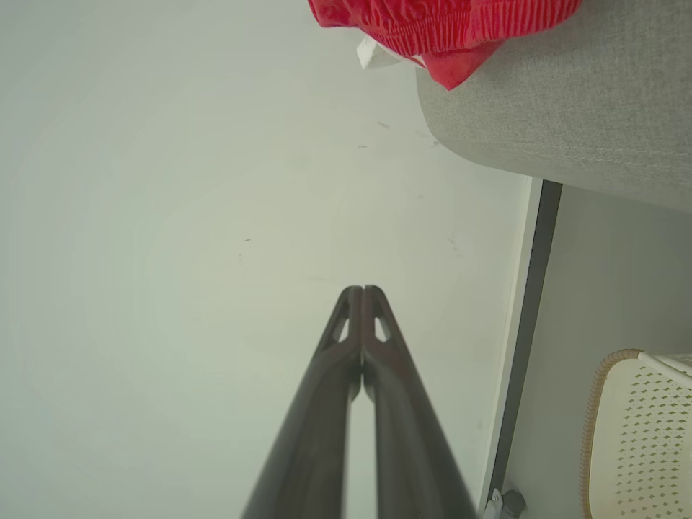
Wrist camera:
Prompt: Can you tell me which is farther away, the surface at (245, 255) or the surface at (603, 117)?
Response: the surface at (245, 255)

Prompt: Can you tell me which is farther away, the surface at (107, 429) or the surface at (517, 193)?
Response: the surface at (107, 429)

Prompt: Depth reading at the surface at (515, 304)? Use m.
Response: roughly 0.702 m

